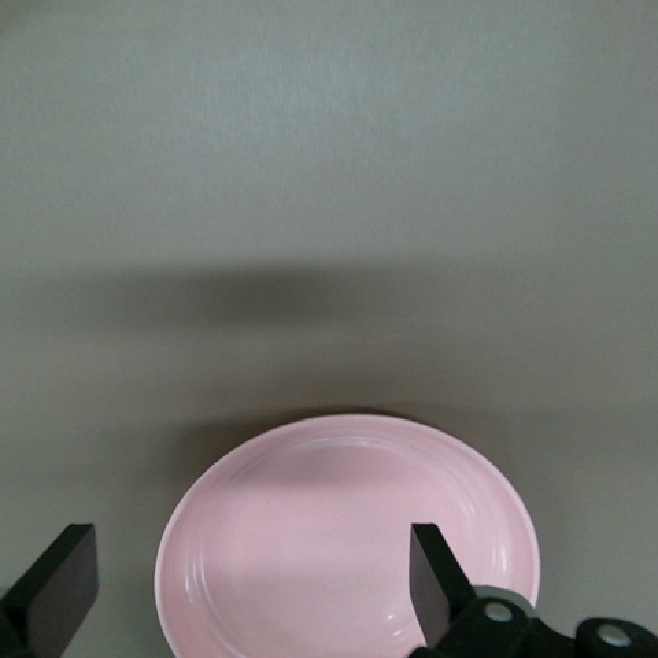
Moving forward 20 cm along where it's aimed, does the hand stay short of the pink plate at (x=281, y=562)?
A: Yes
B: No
B: No
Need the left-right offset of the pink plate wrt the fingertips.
right: 0.7 cm
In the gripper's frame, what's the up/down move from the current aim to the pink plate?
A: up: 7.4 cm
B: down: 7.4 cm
B: down: 7.4 cm
